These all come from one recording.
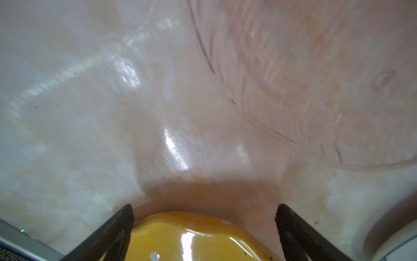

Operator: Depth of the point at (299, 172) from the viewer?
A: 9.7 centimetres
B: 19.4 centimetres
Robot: A
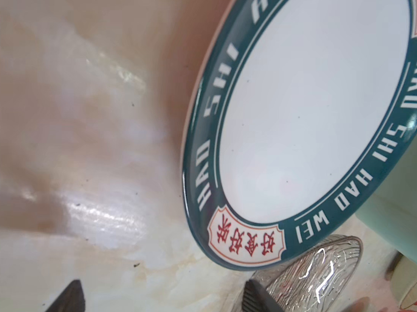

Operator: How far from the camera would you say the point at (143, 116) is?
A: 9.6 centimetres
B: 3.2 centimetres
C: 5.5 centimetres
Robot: A
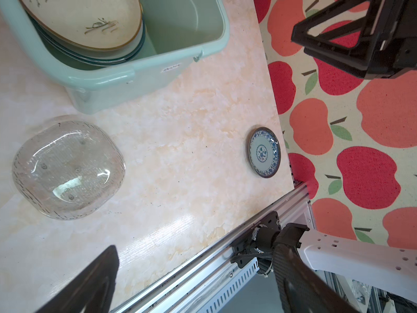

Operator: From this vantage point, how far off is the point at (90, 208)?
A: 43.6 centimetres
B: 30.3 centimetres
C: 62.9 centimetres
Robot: B
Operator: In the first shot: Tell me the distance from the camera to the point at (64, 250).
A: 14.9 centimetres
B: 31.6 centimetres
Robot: A
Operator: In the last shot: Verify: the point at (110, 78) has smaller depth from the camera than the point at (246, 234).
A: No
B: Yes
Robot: B
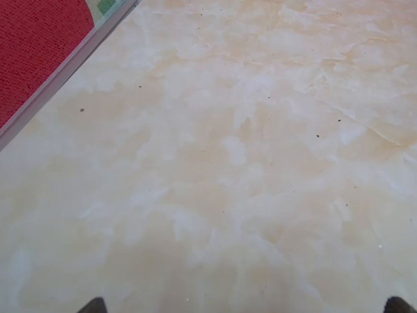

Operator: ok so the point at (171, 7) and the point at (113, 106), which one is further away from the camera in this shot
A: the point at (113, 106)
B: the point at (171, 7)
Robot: B
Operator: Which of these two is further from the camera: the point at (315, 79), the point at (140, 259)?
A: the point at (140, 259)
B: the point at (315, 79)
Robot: B
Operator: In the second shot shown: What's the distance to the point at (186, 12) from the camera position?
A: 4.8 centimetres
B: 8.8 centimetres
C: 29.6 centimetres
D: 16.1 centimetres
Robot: B
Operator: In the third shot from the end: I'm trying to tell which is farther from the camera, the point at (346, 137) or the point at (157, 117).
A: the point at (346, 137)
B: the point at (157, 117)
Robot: A
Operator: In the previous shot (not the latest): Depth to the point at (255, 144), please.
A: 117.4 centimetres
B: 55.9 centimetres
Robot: B
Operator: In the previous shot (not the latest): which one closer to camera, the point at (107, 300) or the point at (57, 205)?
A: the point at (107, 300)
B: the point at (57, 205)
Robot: A
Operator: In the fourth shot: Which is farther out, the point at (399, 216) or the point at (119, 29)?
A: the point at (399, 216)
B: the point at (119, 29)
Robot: B
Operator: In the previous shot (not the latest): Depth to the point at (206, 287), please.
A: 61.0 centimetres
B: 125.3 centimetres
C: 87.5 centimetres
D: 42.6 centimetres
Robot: D
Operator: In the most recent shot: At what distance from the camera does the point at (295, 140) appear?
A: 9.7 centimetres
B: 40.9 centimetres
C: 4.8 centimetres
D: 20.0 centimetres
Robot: D
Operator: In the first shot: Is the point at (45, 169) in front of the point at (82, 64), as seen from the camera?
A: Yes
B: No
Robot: B
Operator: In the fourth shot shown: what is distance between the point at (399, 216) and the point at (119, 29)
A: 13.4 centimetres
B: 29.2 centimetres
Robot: B
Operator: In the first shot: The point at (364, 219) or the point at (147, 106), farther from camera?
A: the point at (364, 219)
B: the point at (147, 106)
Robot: A
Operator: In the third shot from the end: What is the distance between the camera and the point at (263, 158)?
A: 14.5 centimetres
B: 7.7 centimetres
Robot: A
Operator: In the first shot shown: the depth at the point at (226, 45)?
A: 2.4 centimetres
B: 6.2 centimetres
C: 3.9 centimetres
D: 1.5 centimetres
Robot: B
